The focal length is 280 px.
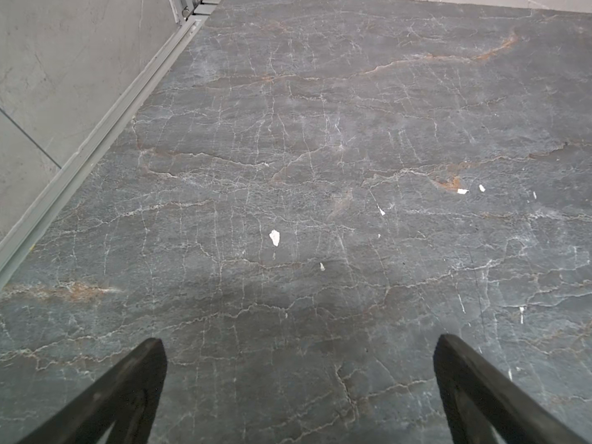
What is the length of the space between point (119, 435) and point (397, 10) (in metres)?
0.411

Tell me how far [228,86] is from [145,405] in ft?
0.777

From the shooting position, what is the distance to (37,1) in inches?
8.89

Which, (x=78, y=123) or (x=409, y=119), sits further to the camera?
(x=78, y=123)

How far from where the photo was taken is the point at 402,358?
14.2cm

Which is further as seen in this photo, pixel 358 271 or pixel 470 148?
pixel 470 148

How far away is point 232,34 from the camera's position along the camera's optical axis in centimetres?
30.2

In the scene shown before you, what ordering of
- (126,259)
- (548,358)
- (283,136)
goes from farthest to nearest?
(283,136)
(126,259)
(548,358)

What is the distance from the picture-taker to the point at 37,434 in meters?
0.065

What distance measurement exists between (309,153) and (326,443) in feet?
0.527

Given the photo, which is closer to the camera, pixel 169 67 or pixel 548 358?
pixel 548 358

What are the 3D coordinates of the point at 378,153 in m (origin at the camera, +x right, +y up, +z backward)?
(0.062, 0.049, -0.205)

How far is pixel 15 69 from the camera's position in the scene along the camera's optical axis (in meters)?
0.222

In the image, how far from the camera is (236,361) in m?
0.144

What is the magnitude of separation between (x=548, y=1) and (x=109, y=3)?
489 millimetres

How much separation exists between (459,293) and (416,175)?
78 millimetres

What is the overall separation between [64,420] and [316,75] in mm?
266

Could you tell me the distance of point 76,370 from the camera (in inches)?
5.75

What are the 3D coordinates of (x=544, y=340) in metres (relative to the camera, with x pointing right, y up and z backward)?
(0.125, -0.056, -0.142)

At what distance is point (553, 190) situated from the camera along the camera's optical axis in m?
0.184

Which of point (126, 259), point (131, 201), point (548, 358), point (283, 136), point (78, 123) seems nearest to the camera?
point (548, 358)

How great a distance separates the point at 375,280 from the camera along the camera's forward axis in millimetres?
160

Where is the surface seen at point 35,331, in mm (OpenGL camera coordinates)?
(-140, -54, -156)
